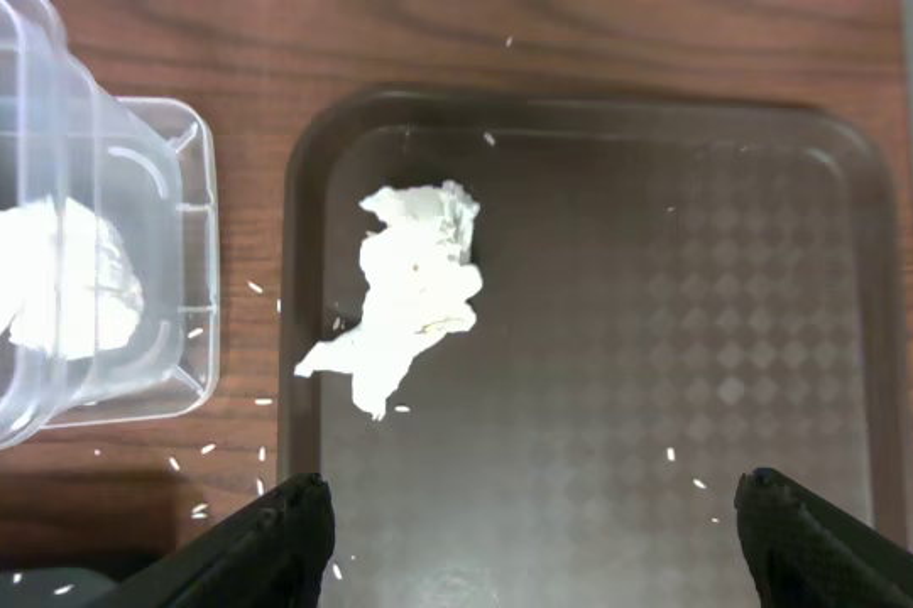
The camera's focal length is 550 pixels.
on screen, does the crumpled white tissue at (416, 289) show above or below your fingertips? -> Above
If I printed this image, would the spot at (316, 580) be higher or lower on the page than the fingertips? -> Lower
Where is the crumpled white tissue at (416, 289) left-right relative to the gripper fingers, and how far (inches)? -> Left 2 inches
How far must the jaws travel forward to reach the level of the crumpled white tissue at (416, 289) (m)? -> 0.14 meters
